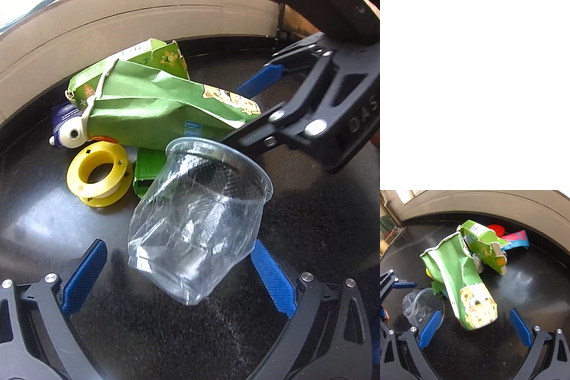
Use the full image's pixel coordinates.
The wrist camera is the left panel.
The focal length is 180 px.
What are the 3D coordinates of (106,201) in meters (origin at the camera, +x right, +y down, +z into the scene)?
(-0.065, 0.009, 0.129)

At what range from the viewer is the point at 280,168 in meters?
0.15

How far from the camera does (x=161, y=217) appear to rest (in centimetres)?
8.8

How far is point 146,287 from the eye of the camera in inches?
4.18

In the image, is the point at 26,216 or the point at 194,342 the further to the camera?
the point at 26,216

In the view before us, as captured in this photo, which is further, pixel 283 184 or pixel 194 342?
pixel 283 184

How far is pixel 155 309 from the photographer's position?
9.9 cm

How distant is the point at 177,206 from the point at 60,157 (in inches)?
6.20

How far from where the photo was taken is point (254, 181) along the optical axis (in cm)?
8.2

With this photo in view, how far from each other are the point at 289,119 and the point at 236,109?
0.206ft

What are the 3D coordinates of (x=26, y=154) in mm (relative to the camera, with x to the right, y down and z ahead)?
(-215, -48, 161)

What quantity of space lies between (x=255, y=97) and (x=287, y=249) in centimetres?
19.6

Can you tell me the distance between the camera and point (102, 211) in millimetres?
131

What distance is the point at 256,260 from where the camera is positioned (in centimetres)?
10.3

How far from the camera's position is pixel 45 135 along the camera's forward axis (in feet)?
0.58

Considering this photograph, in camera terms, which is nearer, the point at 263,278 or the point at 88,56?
the point at 263,278

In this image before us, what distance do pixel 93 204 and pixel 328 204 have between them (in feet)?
0.70
